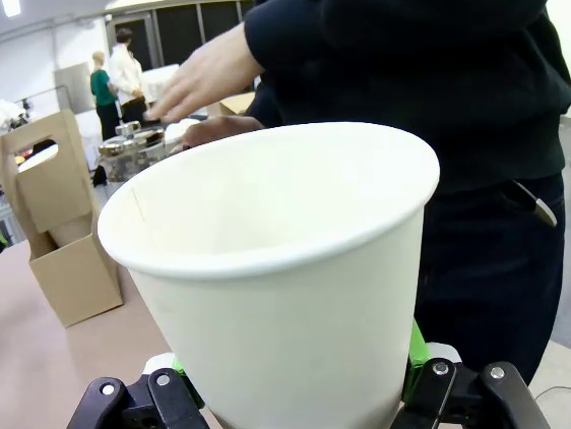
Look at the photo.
Measure the straight-line distance from pixel [92, 246] to pixel [65, 60]. Answer in inches. Digits only. -> 246.3
Quick one: depth of pixel [59, 274]? Answer in inches. Digits only. -> 13.6
which of pixel [101, 359] and pixel [65, 60] does the camera see from farther away -> pixel [65, 60]
what's the gap in depth from pixel [92, 246] to pixel [22, 33]
Answer in inches. Digits only. -> 155.9
